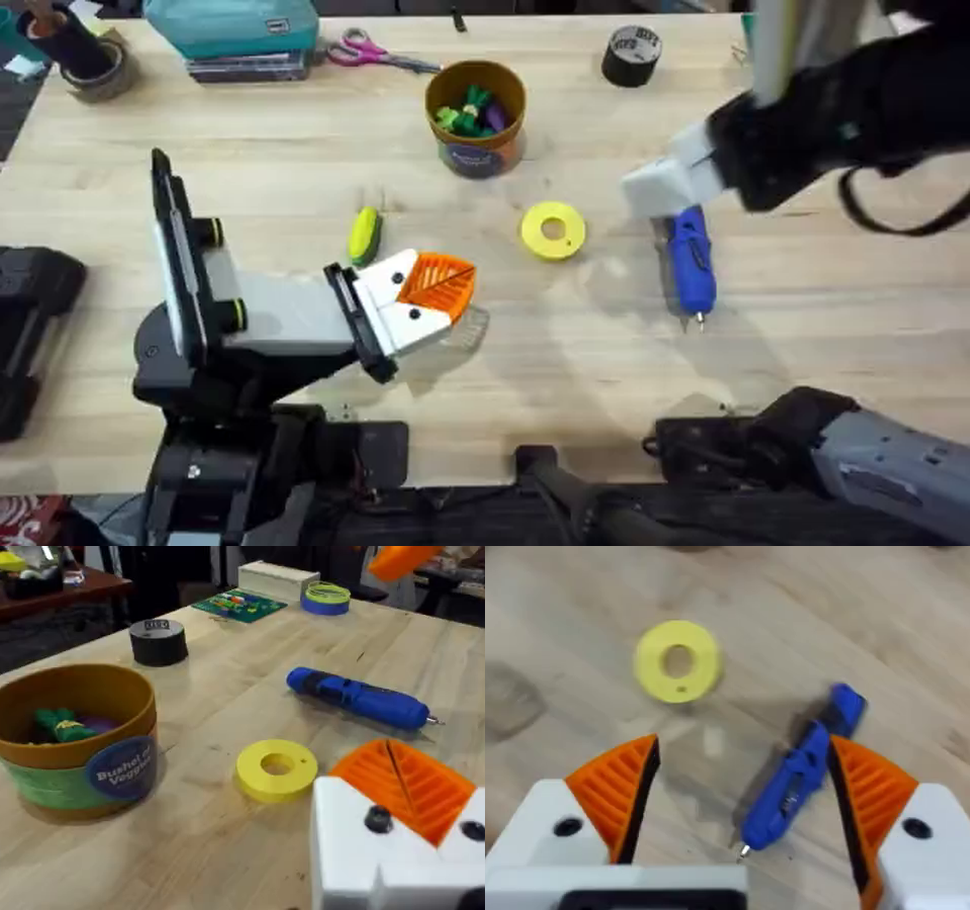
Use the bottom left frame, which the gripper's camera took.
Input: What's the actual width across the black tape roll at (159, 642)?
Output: My estimate is 8.1 centimeters.
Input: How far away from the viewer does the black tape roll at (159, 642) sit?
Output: 57.0 centimeters from the camera.
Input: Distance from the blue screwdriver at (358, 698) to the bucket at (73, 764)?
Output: Best guess: 33.9 centimeters.
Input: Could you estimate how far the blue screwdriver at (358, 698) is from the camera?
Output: Approximately 49.5 centimeters.
